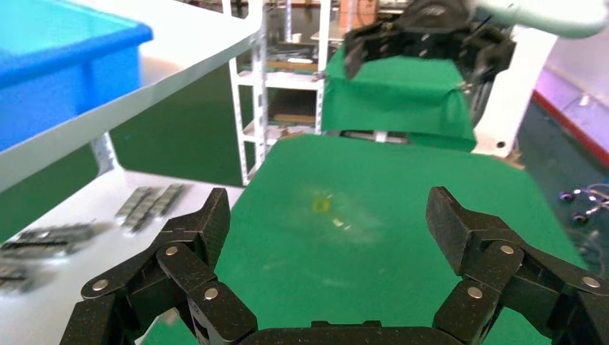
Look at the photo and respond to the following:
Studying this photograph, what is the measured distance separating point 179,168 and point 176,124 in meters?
0.698

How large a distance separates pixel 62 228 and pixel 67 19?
517mm

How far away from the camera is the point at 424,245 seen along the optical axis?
0.523 meters

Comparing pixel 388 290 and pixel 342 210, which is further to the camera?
pixel 342 210

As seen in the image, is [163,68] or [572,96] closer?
[163,68]

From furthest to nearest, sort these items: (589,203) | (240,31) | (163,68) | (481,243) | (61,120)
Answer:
1. (589,203)
2. (240,31)
3. (163,68)
4. (61,120)
5. (481,243)

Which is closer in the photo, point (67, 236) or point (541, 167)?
point (67, 236)

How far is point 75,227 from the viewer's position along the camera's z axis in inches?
26.50

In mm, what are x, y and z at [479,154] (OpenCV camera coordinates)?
(425, -52, 759)

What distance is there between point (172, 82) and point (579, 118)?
3769 mm

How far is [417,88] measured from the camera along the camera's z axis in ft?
4.498

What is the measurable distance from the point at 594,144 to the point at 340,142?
10.135ft

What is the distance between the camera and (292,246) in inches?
20.18

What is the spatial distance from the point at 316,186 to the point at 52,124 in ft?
1.508

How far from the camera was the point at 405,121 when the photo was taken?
145.6cm

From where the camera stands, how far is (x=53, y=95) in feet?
0.799

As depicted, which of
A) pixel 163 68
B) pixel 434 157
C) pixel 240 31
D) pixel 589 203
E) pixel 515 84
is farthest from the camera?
pixel 589 203

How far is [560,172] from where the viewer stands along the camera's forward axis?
7.977ft

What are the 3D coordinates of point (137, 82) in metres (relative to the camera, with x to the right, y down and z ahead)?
(-0.179, -0.100, 0.331)

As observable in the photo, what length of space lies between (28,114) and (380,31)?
1.046 feet

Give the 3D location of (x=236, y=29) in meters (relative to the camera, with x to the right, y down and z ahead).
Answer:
(-0.125, -0.269, 0.569)

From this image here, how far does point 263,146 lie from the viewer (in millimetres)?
744

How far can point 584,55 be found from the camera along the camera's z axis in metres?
3.002
